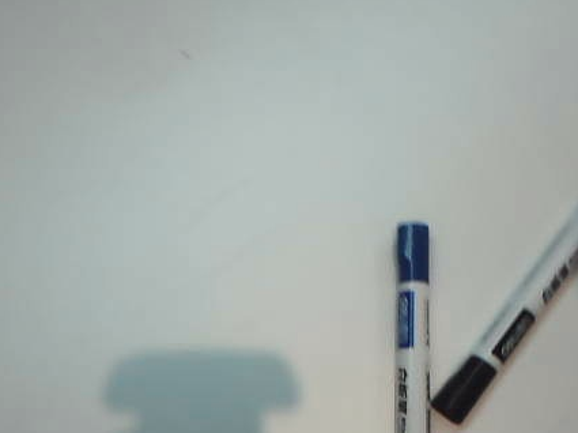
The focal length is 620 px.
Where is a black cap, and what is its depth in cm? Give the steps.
Location: (465, 387)
Edge pixels: (443, 415), (483, 360)
Apparent size = sqrt((483 - 443)^2 + (415 - 360)^2) = 68 px
Real size ≈ 3.2 cm
Distance from the camera = focal length * real size / apparent size = 620 * 3.2 / 68 = 29.2 cm
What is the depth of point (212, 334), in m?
0.307
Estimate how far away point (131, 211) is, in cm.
32.3
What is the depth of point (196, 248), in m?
0.318
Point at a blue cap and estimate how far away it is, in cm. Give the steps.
Location: (411, 232)
Edge pixels: (413, 222), (413, 279)
Apparent size = 279 - 222 = 57 px
Real size ≈ 2.9 cm
Distance from the camera = focal length * real size / apparent size = 620 * 2.9 / 57 = 31.5 cm
